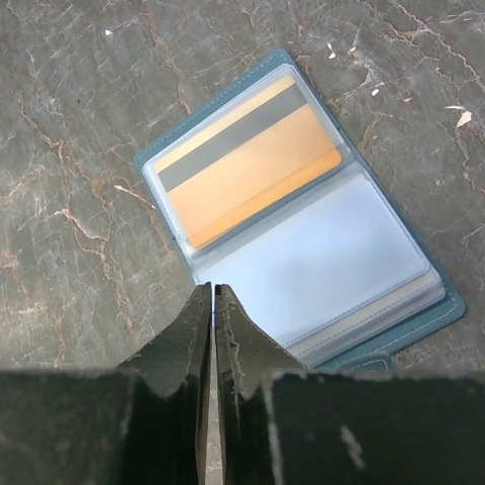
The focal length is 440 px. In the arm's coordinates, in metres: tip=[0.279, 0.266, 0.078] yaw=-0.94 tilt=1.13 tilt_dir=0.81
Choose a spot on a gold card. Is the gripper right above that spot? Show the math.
Gold card: at (265, 149)
Where the gripper would land: (263, 306)
Gap right in the image: about 0.006 m
Gap up in the image: about 0.076 m
Image right, in the arm's axes = (cos(yaw), sin(yaw)) = (cos(-0.94), sin(-0.94)) = (0.590, -0.808)
Image up, in the arm's axes = (-sin(yaw), cos(yaw)) = (0.808, 0.590)
Move = gap right * image right + gap up * image up = 0.006 * (0.590, -0.808) + 0.076 * (0.808, 0.590) = (0.065, 0.040) m
Goal = tip + move = (0.279, 0.266) + (0.065, 0.040) = (0.344, 0.306) m
Distance to move = sqrt(0.065^2 + 0.040^2) = 0.076 m
Lined up (within 0.02 m)? 0.076 >= 0.02, so no
